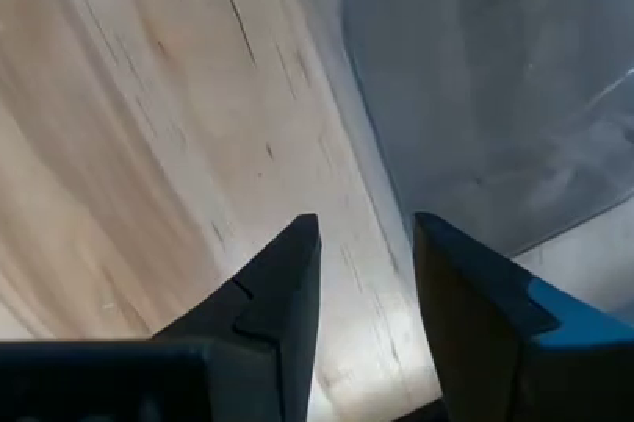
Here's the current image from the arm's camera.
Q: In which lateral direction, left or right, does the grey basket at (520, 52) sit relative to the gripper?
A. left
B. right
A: B
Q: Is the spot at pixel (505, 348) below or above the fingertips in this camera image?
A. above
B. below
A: B
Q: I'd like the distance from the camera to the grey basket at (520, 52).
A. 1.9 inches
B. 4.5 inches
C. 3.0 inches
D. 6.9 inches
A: D
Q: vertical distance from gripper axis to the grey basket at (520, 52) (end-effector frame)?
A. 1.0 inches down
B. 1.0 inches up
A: B
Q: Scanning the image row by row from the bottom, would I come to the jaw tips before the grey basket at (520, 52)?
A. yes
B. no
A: A
